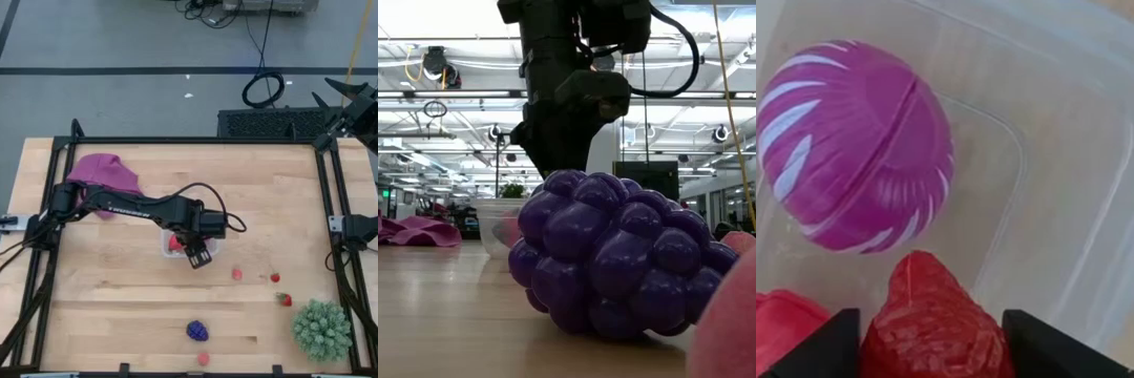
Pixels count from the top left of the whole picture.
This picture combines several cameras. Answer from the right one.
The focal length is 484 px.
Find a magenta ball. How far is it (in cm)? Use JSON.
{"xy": [853, 142], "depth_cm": 11.3}
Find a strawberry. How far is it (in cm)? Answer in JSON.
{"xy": [936, 351], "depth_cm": 8.9}
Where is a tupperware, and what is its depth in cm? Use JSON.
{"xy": [1128, 142], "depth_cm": 15.7}
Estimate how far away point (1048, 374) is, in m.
0.082
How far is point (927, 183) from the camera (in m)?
0.124
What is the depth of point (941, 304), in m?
0.097
